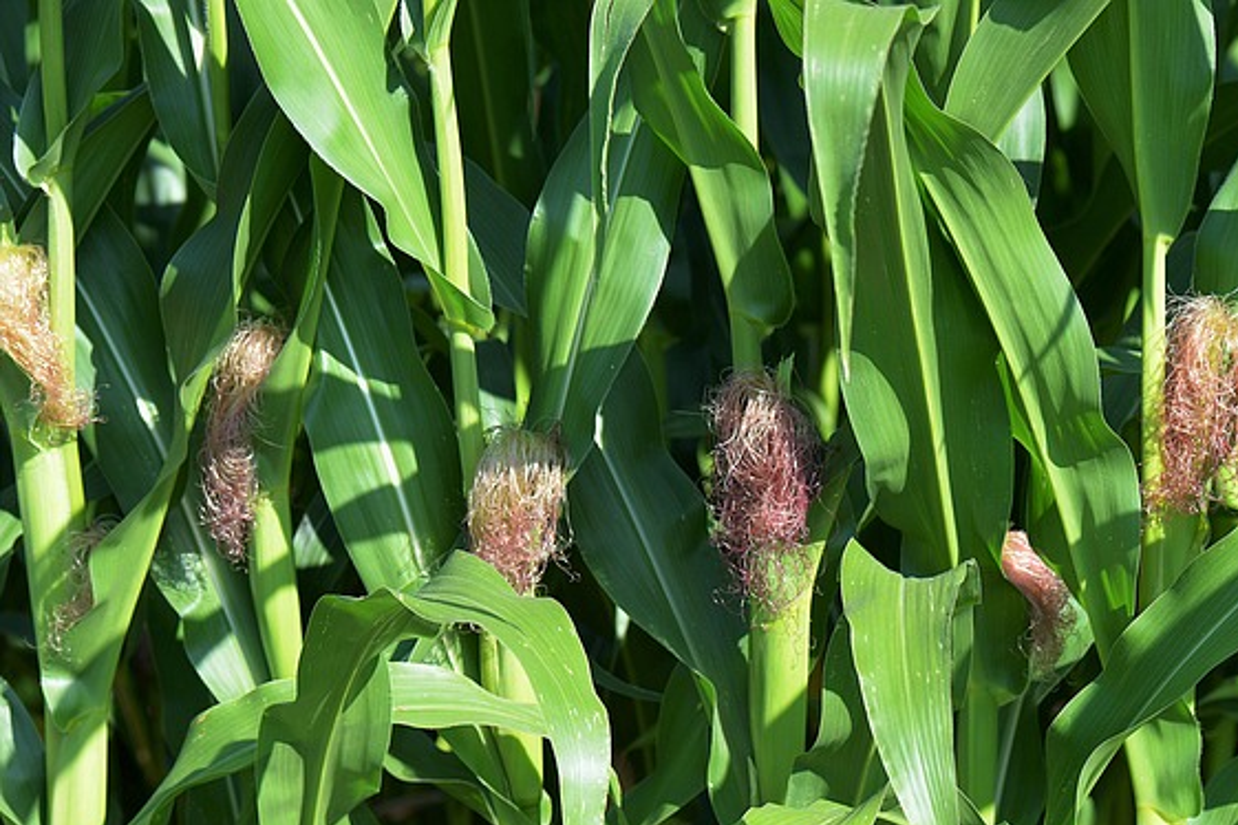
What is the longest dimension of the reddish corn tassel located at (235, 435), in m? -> 0.123
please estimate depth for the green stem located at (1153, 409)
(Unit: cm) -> 135.2
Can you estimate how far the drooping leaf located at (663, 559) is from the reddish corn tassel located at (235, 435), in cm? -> 23.6
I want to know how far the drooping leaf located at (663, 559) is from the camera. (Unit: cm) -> 143.1
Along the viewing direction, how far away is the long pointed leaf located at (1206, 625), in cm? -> 131.8
